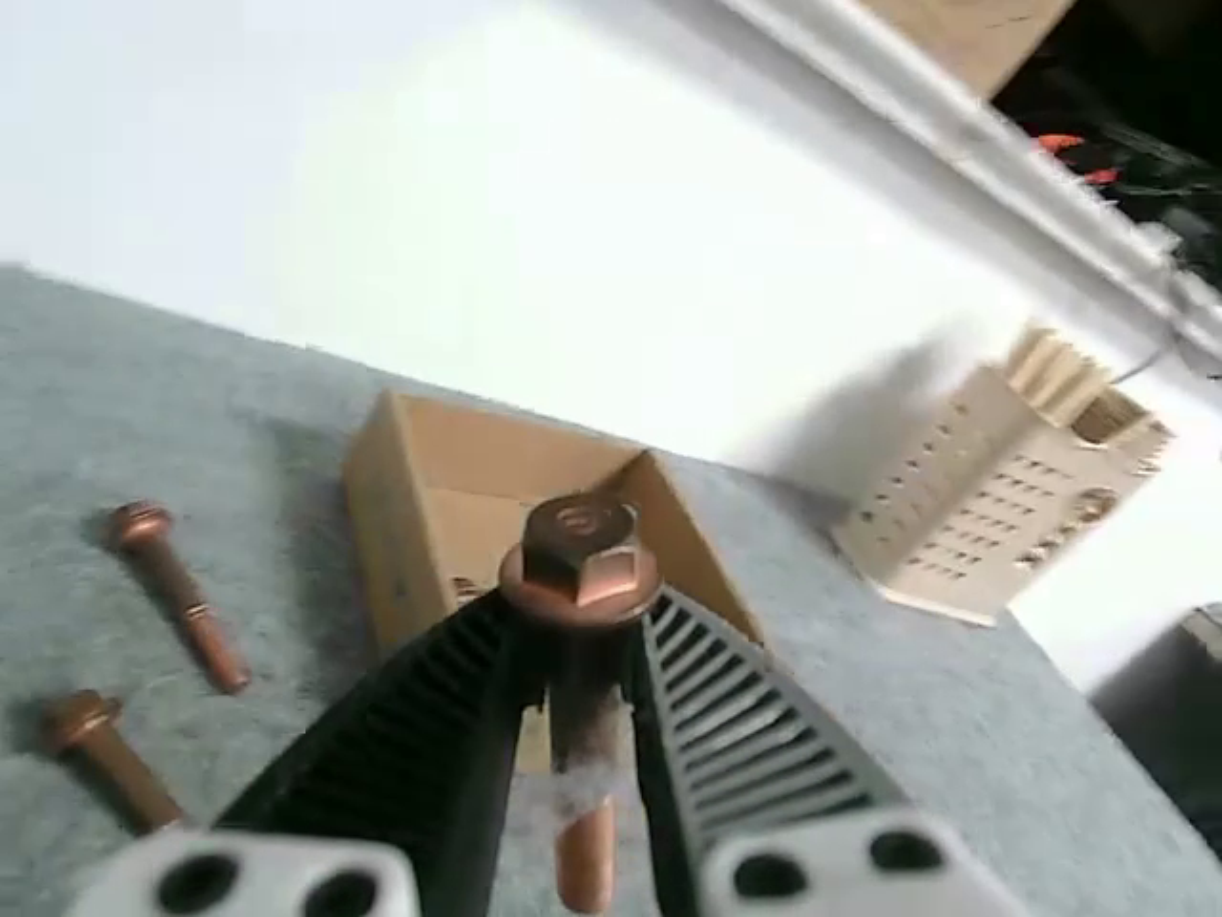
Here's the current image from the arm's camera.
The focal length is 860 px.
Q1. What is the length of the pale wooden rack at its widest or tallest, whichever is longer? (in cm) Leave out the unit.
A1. 20.7

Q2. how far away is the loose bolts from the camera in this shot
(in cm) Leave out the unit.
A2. 23.4

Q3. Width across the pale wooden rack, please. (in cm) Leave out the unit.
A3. 12.2

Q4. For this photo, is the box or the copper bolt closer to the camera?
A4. copper bolt

